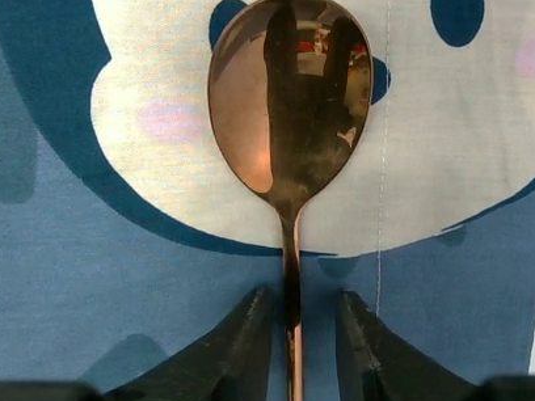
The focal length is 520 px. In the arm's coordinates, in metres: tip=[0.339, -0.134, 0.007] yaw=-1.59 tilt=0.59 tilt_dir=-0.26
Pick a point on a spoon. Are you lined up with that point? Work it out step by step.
Spoon: pixel (289, 98)
Spot straight below the gripper: (301, 299)
Gap right in the picture: about -0.004 m
Gap up in the picture: about 0.057 m
Picture right, in the arm's axes = (cos(yaw), sin(yaw)) = (cos(-1.59), sin(-1.59)) = (-0.019, -1.000)
Picture up, in the arm's axes = (-sin(yaw), cos(yaw)) = (1.000, -0.019)
Move = gap right * picture right + gap up * picture up = -0.004 * (-0.019, -1.000) + 0.057 * (1.000, -0.019) = (0.057, 0.003) m
New position = tip + move = (0.339, -0.134) + (0.057, 0.003) = (0.396, -0.131) m
Distance to move = sqrt(0.057^2 + 0.003^2) = 0.057 m
Lined up (within 0.02 m)? 0.057 >= 0.02, so no
